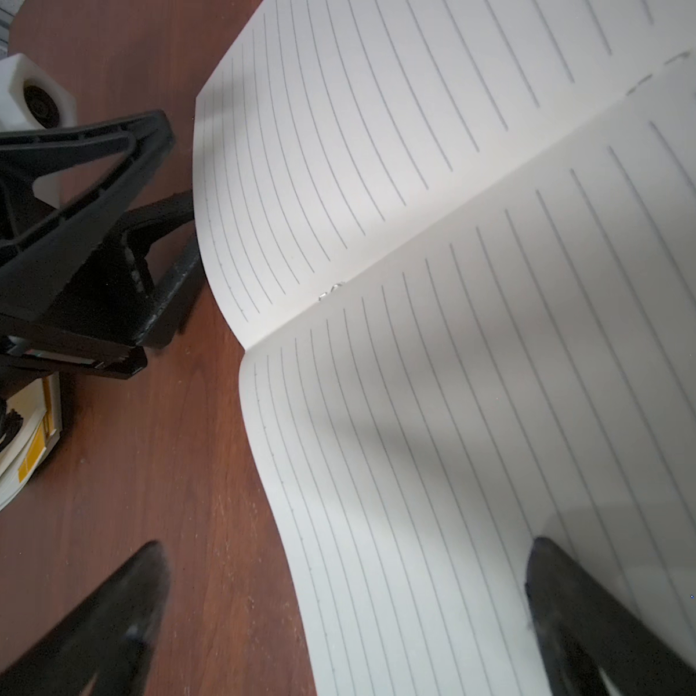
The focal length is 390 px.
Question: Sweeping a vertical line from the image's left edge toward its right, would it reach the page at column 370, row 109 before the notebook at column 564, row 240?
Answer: yes

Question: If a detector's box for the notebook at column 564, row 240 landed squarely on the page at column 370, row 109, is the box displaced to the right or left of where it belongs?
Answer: left

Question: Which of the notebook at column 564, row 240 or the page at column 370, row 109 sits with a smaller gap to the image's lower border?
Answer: the notebook

